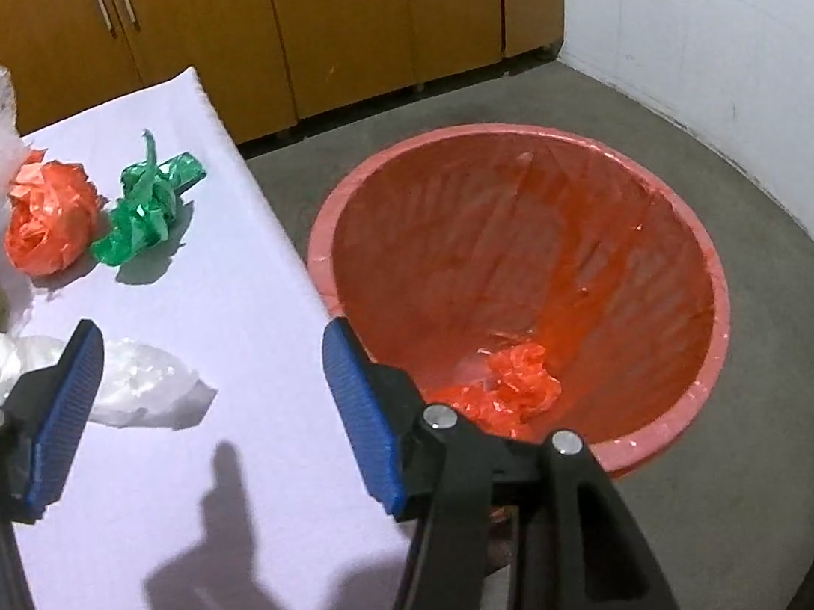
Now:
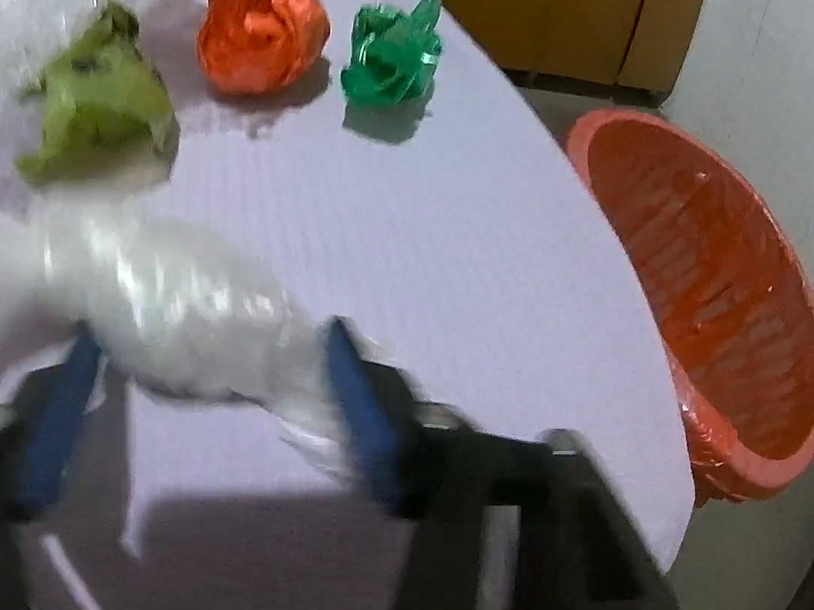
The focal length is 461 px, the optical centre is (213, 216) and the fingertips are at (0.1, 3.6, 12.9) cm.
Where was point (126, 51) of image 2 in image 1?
out of view
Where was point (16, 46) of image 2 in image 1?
out of view
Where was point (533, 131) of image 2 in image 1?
[260, 232]
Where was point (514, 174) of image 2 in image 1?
[236, 281]
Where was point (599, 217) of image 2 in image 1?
[301, 294]
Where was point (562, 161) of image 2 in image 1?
[278, 253]
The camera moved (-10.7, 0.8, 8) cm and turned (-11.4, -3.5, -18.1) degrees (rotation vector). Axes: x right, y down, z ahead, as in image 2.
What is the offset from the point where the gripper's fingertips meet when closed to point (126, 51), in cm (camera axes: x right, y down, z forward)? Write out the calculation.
Match in image 1: out of view, so can't triangulate
Estimated depth: about 19.0 cm
Right of the camera: about -3.8 cm
Down from the camera: about -7.2 cm
From the fingertips = (right, down, depth) - fingertips = (-3.8, -7.2, 19.0) - (0.1, 3.6, 12.9) = (-3.9, -10.8, 6.1) cm
Would the fingertips close on that exact spot? no
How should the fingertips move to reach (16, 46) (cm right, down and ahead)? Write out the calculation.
Match in image 1: out of view, so can't triangulate
Estimated depth: about 15.6 cm
Right of the camera: about -7.6 cm
Down from the camera: about -6.5 cm
From the fingertips = (right, down, depth) - fingertips = (-7.6, -6.5, 15.6) - (0.1, 3.6, 12.9) = (-7.7, -10.1, 2.7) cm
Would the fingertips close on that exact spot? no
